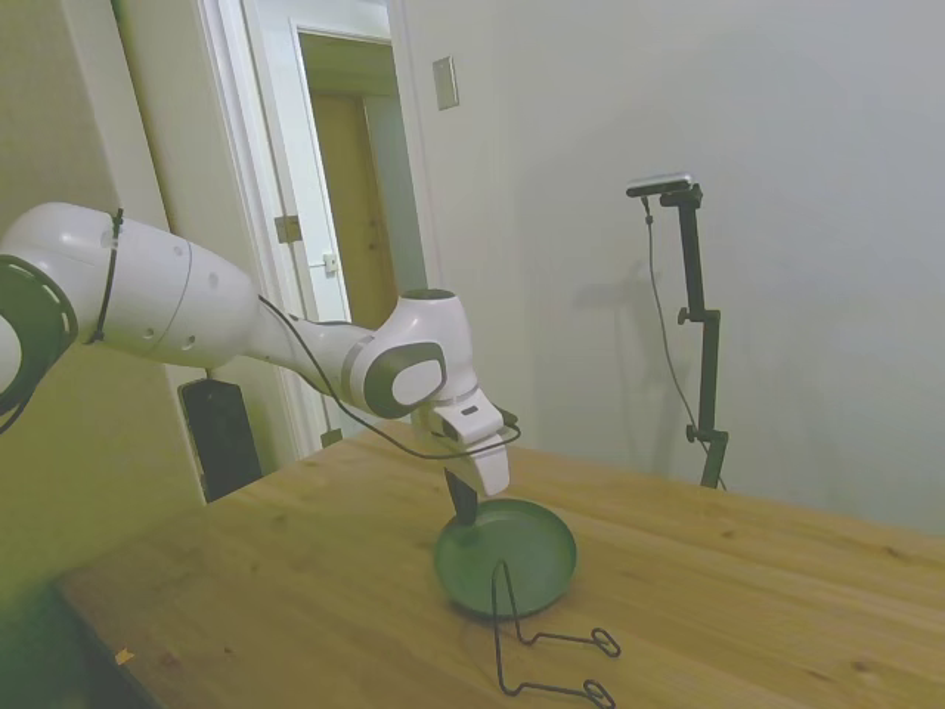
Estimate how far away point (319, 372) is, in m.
0.707
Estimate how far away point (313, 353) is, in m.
0.706
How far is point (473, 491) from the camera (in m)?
0.817
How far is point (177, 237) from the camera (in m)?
0.485
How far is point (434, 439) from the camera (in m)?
0.809
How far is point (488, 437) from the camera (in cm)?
72.2
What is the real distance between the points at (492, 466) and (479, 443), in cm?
3.2
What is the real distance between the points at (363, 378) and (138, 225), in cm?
26.5
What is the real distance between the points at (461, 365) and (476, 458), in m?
0.115
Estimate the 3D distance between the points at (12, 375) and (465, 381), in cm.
46.9
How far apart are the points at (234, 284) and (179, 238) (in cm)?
5.5
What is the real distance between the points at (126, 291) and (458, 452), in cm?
44.1
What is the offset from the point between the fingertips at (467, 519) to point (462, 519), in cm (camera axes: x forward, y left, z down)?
-1.3, 0.6, -0.4
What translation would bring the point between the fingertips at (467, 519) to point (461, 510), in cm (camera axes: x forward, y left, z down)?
-1.9, 0.8, -1.8
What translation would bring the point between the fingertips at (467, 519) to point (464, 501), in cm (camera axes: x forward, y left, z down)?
-3.4, 0.4, -3.5
